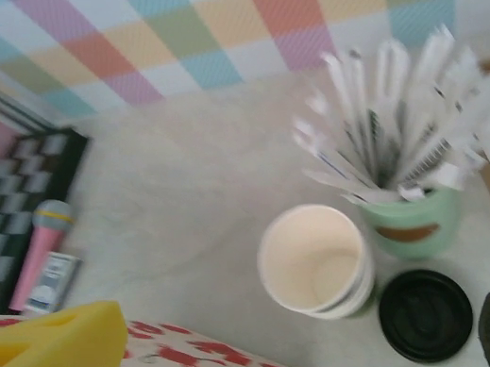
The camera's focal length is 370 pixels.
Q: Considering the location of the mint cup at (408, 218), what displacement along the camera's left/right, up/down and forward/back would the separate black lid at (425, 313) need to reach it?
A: left 1.4 inches, up 4.0 inches, back 2.3 inches
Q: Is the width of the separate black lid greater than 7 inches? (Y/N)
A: N
